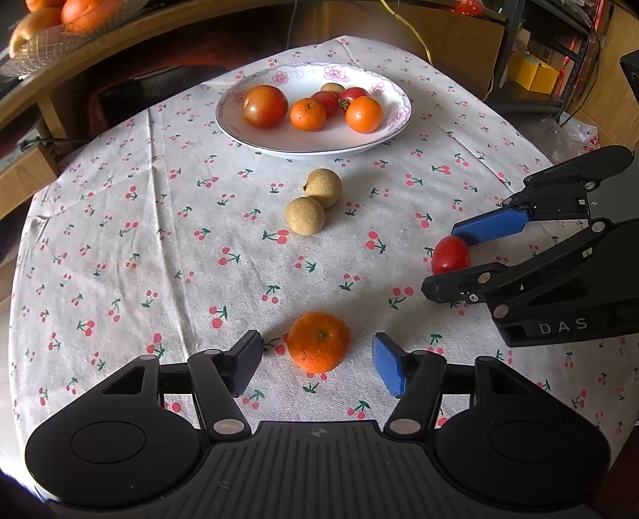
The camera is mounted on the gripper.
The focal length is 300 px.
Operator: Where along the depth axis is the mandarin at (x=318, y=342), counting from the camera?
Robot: about 138 mm
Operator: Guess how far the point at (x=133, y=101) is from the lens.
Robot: about 332 mm
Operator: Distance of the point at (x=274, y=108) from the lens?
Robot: about 239 mm
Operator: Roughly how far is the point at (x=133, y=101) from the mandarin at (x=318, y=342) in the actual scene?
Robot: about 445 mm
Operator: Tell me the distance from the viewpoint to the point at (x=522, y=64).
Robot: about 657 mm
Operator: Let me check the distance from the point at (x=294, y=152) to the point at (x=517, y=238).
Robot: about 189 mm
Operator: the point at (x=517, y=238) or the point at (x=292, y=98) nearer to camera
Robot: the point at (x=517, y=238)
